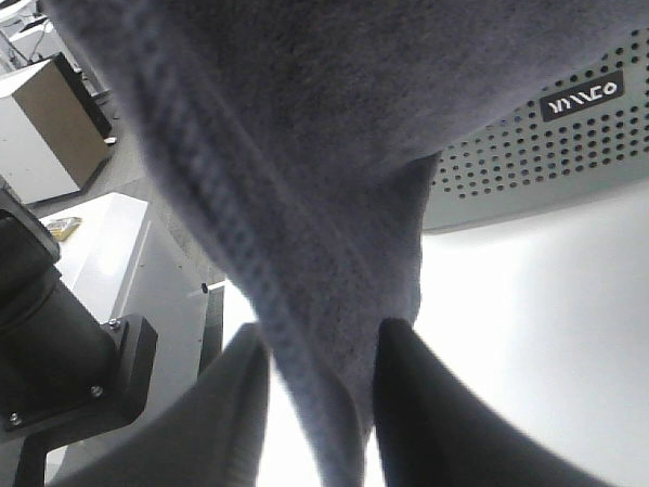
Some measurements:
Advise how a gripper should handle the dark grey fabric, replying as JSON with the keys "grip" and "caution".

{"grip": "pinch a fold of the fabric between the fingers and lift it slowly", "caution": "keep the loose hanging part from snagging on nearby objects"}

ok so the spot at (575,447) and the spot at (41,235), which one is further away from the camera in this shot

the spot at (41,235)

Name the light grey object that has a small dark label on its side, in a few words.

a plastic basket

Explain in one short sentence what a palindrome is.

A palindrome is a word or phrase that reads the same forwards and backwards.

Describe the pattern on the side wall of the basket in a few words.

rows of small round holes

Tell which is farther away: the cardboard box seen at (39,128) or the grey perforated basket seen at (560,161).

the cardboard box

